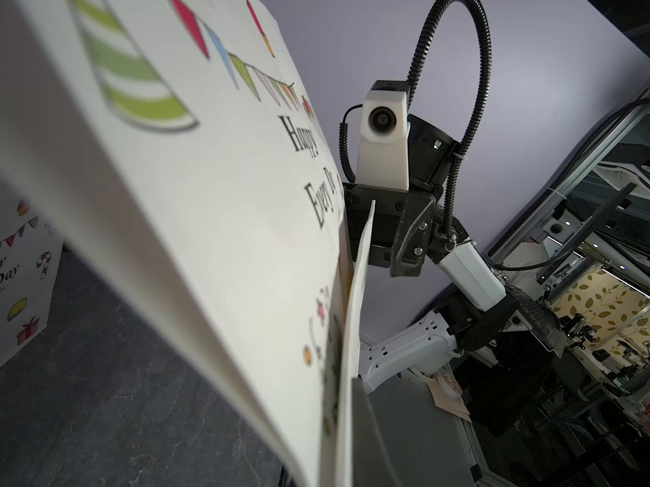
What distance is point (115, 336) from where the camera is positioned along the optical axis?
1.579 ft

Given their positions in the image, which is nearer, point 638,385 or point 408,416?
point 408,416

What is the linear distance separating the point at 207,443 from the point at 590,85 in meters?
0.994

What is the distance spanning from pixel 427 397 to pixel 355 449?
91.5 cm

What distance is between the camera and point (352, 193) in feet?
0.716

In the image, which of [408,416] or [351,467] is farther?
[408,416]

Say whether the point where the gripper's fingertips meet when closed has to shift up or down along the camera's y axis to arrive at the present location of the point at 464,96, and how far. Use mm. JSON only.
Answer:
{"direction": "up", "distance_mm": 362}

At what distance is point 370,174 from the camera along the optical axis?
0.225 m

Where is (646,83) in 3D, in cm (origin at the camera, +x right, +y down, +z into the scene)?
(68.8, -32.2, 55.5)

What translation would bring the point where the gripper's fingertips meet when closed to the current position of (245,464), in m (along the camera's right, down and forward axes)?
(-0.129, 0.281, 0.349)

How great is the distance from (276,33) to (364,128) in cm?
8.4

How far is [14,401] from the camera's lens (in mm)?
361

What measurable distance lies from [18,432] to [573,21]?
111.1 cm

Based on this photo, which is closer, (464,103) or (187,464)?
(187,464)

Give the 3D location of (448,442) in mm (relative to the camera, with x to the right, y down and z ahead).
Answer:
(336, 507, 737)

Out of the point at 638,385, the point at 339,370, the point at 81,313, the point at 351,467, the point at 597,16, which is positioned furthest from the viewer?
the point at 638,385

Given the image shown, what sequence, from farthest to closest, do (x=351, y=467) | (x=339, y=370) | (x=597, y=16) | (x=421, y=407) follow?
(x=421, y=407) → (x=597, y=16) → (x=339, y=370) → (x=351, y=467)

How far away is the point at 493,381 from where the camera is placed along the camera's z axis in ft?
5.926

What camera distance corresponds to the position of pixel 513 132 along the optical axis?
623 mm

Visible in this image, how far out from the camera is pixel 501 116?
0.614 meters

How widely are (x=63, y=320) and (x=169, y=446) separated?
0.256 metres

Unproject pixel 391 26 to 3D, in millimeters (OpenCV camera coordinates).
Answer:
(144, -439, 578)

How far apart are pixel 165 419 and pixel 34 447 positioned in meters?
0.138

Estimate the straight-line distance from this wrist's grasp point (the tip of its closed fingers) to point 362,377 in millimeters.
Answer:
434

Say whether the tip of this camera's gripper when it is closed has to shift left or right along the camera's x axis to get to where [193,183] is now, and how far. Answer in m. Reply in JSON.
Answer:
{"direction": "left", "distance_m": 0.025}

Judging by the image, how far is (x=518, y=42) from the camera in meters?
0.563

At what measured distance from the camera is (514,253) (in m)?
0.711
